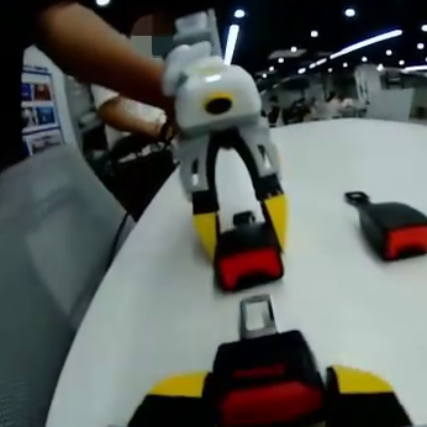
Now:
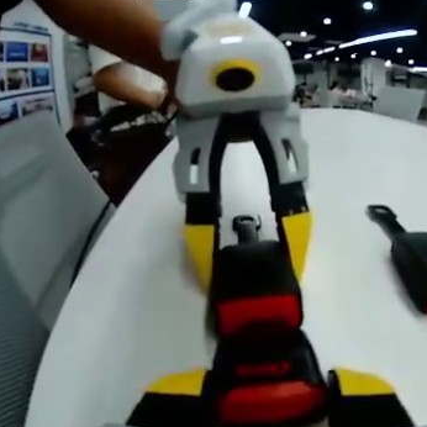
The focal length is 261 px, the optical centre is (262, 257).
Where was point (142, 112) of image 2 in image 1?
[147, 143]
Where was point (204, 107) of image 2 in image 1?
[197, 128]
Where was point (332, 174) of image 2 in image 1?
[319, 175]
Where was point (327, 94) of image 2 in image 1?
[325, 106]
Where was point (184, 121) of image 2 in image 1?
[183, 140]
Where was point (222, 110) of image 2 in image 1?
[211, 129]
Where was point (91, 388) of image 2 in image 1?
[120, 339]
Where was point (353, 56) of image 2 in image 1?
[345, 64]
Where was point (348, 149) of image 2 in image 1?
[337, 153]
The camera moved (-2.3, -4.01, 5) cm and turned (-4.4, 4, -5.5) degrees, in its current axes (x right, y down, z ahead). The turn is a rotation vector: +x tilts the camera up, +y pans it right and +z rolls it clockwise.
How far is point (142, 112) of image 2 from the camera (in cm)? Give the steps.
In image 1: (147, 143)
Lens distortion: too large to triangulate
Estimated depth: about 95.6 cm
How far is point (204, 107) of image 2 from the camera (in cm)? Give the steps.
In image 1: (197, 128)
Lens distortion: too large to triangulate
Estimated depth: about 14.3 cm
